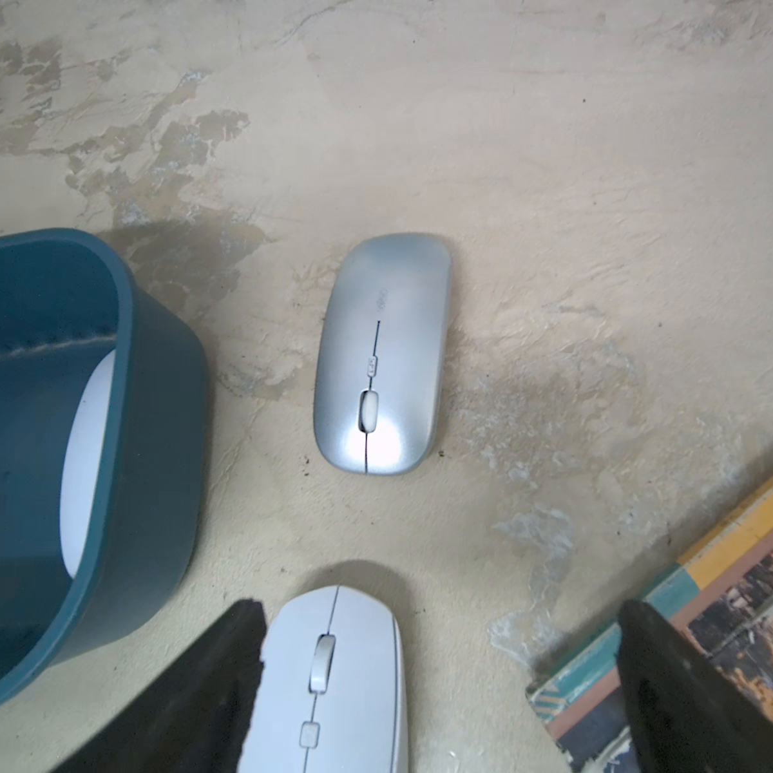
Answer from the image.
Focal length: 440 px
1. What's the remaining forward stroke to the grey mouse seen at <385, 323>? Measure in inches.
4.7 in
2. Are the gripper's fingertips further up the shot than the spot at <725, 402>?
no
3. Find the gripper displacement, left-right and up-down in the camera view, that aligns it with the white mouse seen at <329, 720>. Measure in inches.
left: 1.5 in, down: 3.0 in
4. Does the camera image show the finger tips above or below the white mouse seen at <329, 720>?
above
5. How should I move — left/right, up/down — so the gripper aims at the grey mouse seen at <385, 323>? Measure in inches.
left: 1.0 in, up: 0.9 in
